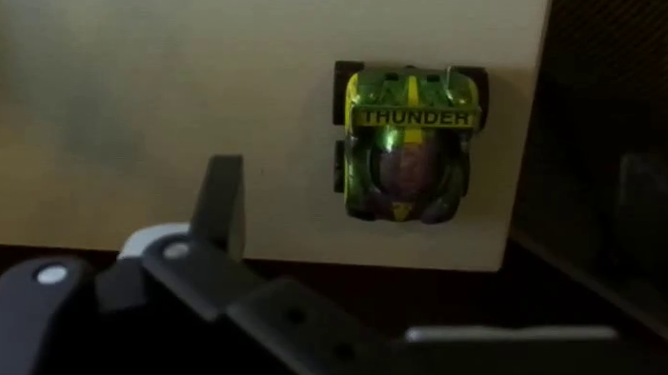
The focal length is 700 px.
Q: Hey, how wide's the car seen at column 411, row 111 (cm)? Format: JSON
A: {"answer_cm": 5.4}
